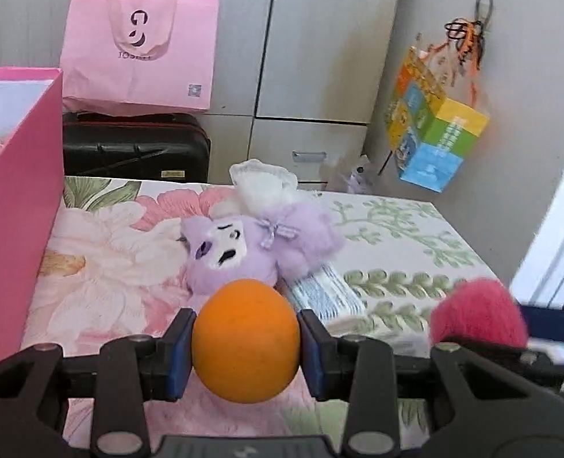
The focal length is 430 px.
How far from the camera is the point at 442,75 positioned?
2.463ft

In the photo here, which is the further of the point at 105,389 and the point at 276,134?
the point at 276,134

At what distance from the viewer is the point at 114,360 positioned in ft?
0.303

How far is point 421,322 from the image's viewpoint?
0.985 feet

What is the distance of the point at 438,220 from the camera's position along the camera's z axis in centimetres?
45.4

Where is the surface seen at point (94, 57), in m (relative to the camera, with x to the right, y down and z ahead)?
(-0.362, -0.338, 0.740)

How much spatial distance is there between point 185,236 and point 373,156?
0.964 m

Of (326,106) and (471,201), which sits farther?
(326,106)

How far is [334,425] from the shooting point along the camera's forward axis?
8.41 inches

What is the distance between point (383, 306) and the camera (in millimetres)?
307

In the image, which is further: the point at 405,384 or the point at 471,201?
the point at 471,201

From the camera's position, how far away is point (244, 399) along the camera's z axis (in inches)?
5.11

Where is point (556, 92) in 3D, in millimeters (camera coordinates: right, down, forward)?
(463, -221, 585)

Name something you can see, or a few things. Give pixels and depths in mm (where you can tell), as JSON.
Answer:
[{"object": "smooth orange ball", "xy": [246, 342], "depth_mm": 128}, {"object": "lilac plush toy", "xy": [255, 247], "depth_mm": 265}, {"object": "white mesh puff", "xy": [264, 178]}, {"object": "floral-patterned bench", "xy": [405, 233], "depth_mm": 410}, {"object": "flat packet", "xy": [324, 293], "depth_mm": 274}]

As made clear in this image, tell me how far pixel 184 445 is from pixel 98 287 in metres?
0.228

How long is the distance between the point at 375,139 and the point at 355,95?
138 mm

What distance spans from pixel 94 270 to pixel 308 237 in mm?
147

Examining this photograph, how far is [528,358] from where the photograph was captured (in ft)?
0.471
